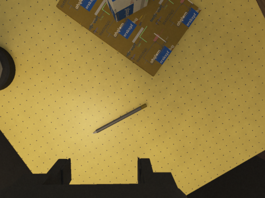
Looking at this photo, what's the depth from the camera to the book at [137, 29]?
32.8 centimetres

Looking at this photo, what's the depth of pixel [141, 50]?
33.3 centimetres

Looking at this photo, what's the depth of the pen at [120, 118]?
35.1 centimetres

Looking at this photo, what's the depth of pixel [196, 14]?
32.8 centimetres

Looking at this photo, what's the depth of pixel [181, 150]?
37.0 centimetres

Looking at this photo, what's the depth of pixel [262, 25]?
34.4 centimetres

